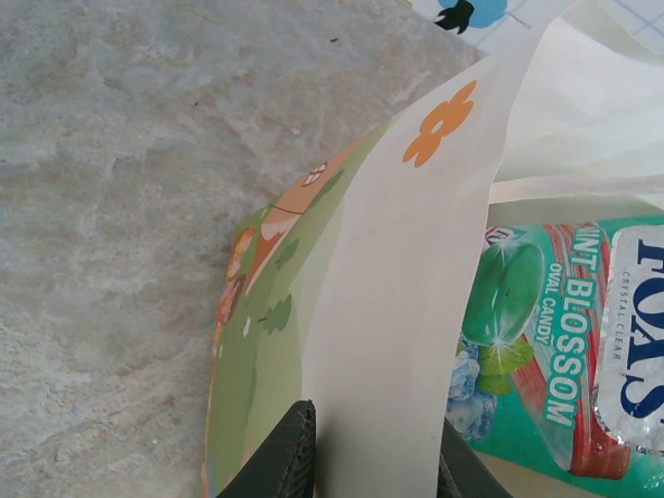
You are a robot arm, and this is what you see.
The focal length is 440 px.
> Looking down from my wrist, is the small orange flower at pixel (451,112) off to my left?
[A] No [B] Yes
A
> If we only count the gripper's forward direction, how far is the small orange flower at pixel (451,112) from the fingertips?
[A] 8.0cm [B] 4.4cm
B
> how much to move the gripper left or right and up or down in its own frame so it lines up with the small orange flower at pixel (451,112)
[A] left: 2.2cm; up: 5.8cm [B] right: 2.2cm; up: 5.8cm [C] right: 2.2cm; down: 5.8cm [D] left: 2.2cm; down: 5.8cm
B
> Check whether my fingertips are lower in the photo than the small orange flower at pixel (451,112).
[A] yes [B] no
A
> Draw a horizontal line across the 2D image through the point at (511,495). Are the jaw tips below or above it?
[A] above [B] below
A
